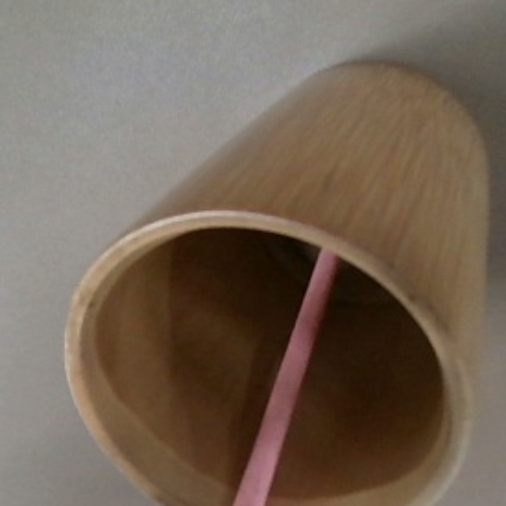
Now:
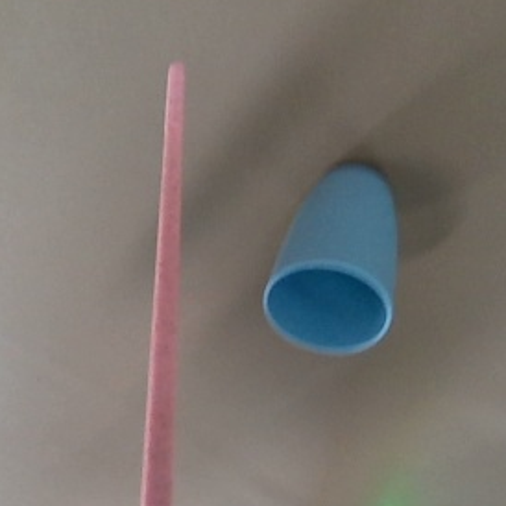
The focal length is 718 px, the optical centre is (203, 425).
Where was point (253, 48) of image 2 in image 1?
out of view
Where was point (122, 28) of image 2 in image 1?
out of view
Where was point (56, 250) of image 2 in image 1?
out of view
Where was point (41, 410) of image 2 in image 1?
out of view
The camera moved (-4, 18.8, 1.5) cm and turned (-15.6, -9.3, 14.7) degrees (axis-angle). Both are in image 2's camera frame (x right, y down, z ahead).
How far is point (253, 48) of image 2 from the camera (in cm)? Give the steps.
Same point in image 1: out of view, so can't triangulate
Estimated depth ~ 41.3 cm
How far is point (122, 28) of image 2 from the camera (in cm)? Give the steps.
Same point in image 1: out of view, so can't triangulate
Estimated depth ~ 42.4 cm
